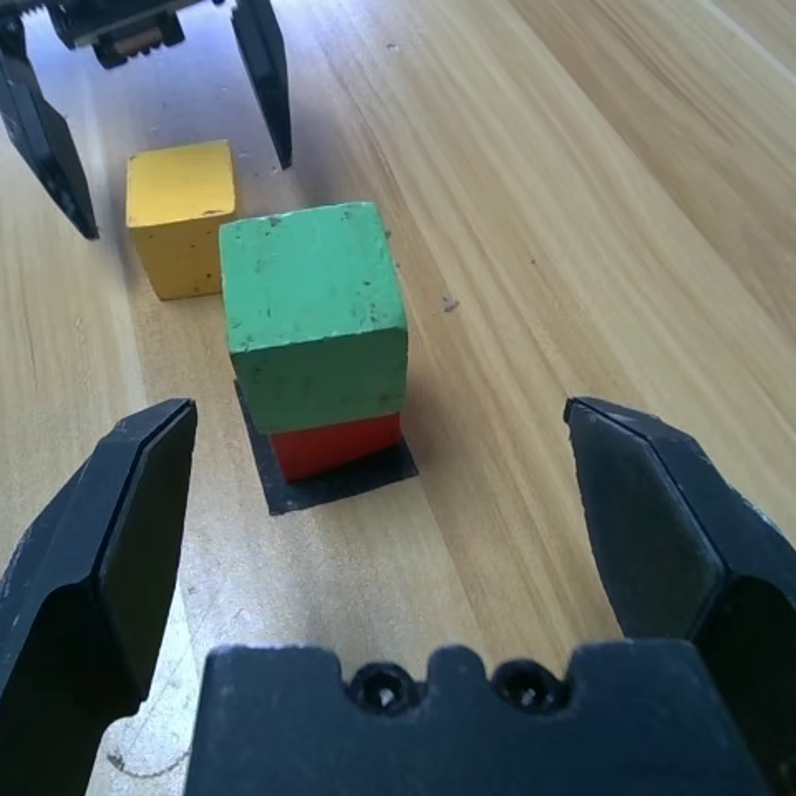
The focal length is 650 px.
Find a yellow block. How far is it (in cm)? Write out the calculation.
Position in the image: (179, 189)
Edge pixels: (174, 147), (191, 296)
Span in the image = √((191 - 174)² + (296 - 147)²) = 150 px
Physical span ≈ 5.2 cm
Distance = focal length · physical span / span in the image = 650 · 5.2 / 150 = 22.5 cm
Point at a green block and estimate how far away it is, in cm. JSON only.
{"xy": [315, 319], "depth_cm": 13.9}
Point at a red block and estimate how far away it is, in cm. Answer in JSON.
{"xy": [309, 451], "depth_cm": 18.9}
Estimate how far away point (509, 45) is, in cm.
31.0
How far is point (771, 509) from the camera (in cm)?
18.7
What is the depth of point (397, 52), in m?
0.315
